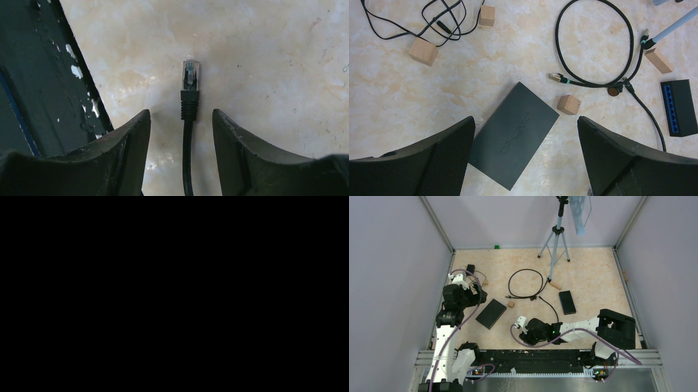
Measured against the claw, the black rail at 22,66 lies left.
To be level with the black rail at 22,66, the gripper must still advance 0.033 metres.
